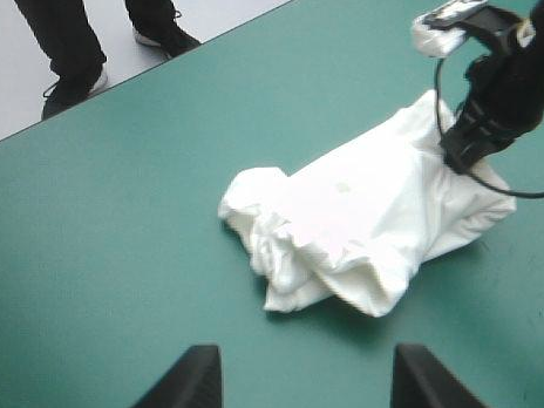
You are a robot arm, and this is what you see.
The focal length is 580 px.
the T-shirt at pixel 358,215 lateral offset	Right: 0.047 m
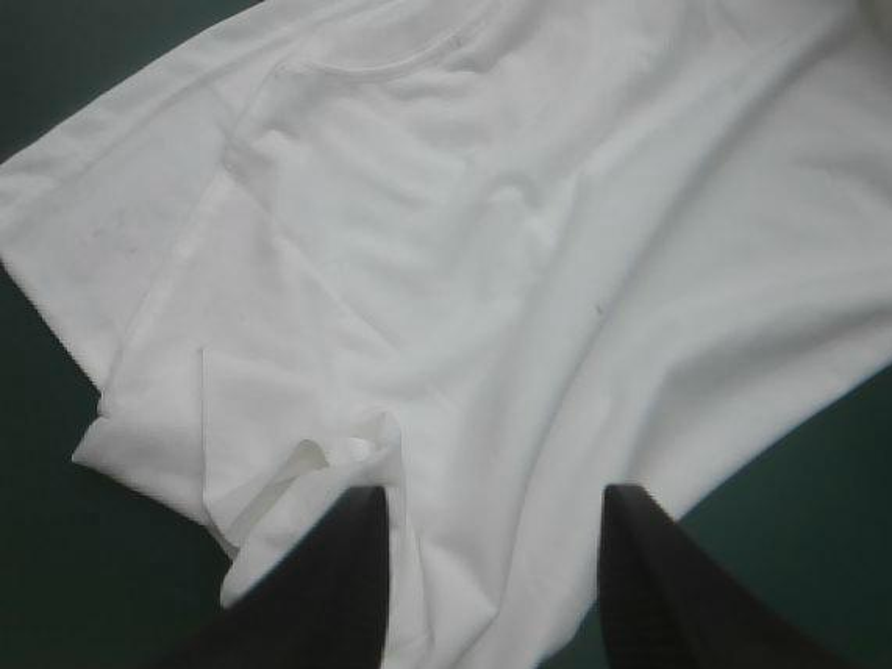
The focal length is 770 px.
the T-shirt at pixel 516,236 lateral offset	Right: 0.012 m
